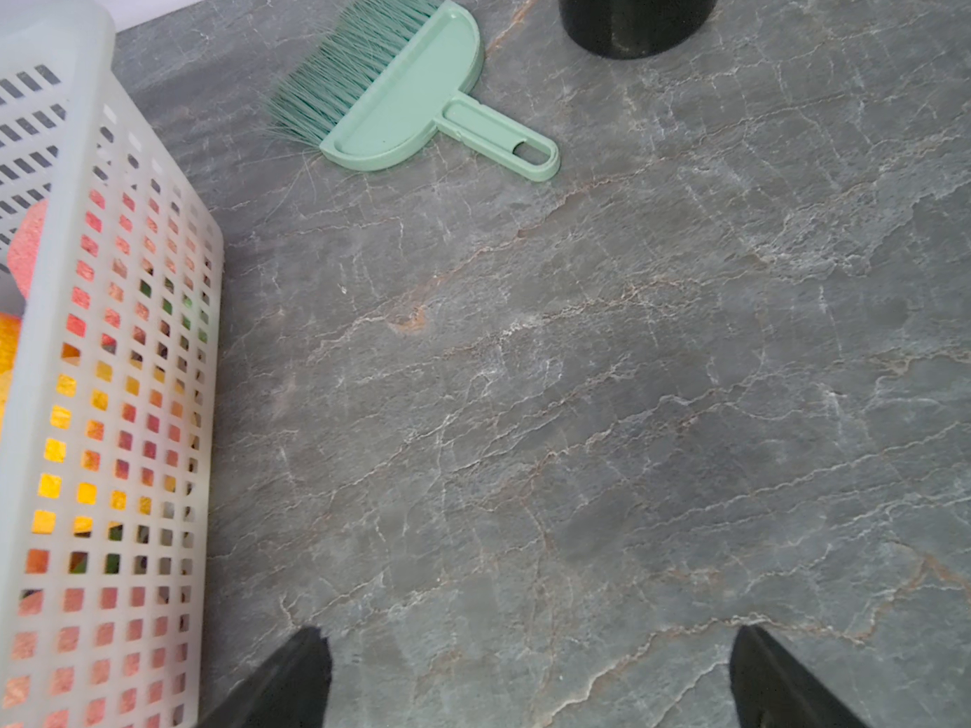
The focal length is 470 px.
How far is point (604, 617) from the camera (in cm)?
18.3
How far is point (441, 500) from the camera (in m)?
0.210
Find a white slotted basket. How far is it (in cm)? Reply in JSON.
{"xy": [6, 124], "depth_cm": 23.2}
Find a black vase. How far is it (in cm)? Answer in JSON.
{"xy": [623, 19], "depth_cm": 24.7}
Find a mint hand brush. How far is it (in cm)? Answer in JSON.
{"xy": [366, 100], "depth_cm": 28.3}
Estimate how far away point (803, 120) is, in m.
0.230
